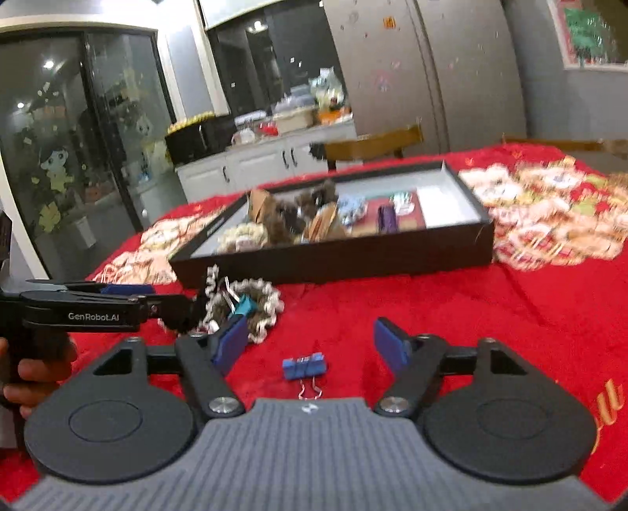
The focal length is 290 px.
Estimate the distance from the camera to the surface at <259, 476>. ~3.7cm.
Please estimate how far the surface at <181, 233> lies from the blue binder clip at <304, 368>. ~43.9cm.
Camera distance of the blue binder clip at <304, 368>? ~17.2cm.
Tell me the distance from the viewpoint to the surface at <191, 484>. ~3.3cm.
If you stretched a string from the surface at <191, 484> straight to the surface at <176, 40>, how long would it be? ~286.6cm.
